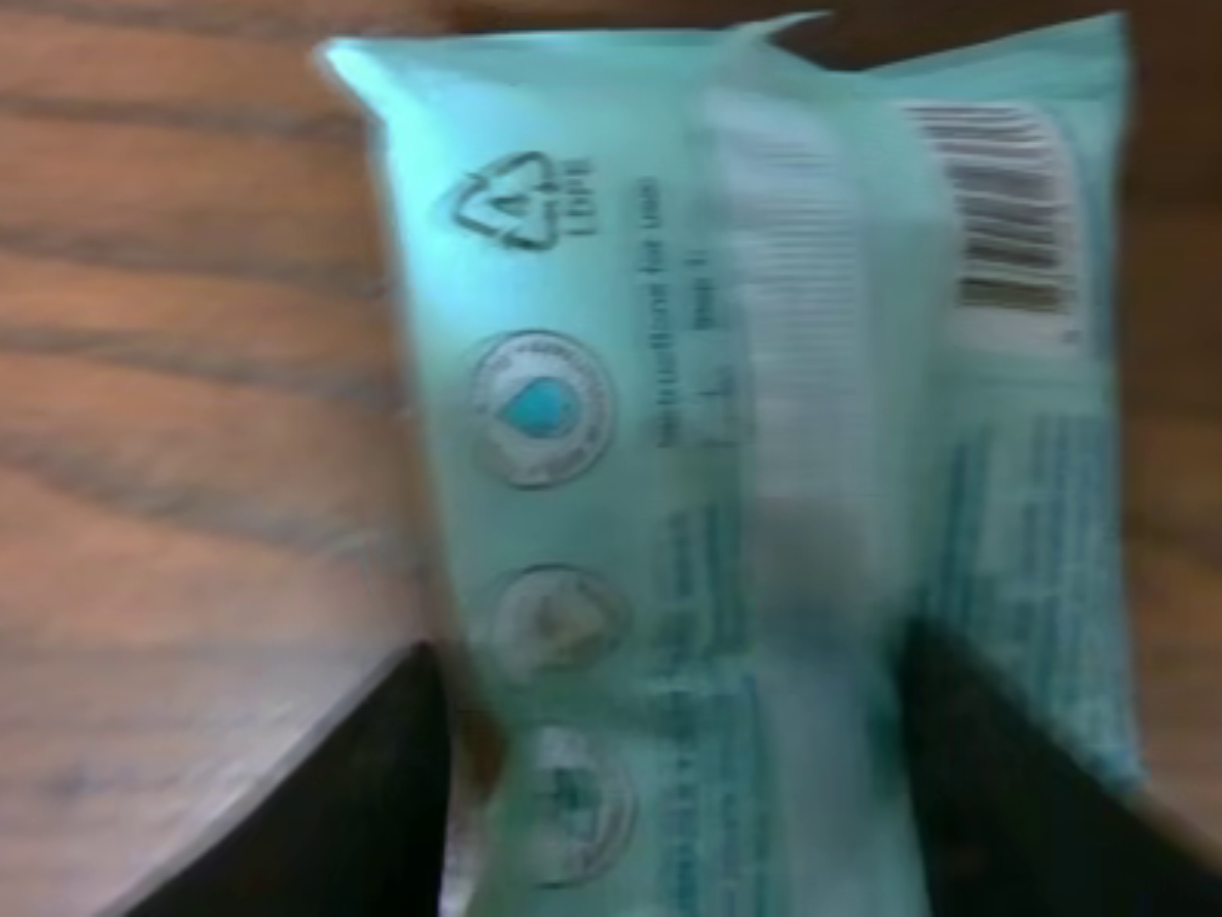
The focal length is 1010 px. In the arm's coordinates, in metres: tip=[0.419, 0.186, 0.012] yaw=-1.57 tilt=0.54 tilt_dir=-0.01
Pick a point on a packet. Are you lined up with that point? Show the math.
Packet: pixel (702, 359)
Going straight down, the gripper lands at: (646, 725)
Offset right in the picture ≈ 0.004 m
Offset up in the picture ≈ 0.033 m
Picture right, in the arm's axes = (cos(yaw), sin(yaw)) = (cos(-1.57), sin(-1.57)) = (0.001, -1.000)
Picture up, in the arm's axes = (-sin(yaw), cos(yaw)) = (1.000, 0.001)
Move = offset right · picture right + offset up · picture up = 0.004 · (0.001, -1.000) + 0.033 · (1.000, 0.001) = (0.033, -0.004) m
Target = tip + move = (0.419, 0.186) + (0.033, -0.004) = (0.452, 0.182) m
Distance to move = √(0.033² + (-0.004)²) = 0.033 m
Lined up (within 0.02 m)? 0.033 ≥ 0.02, so no
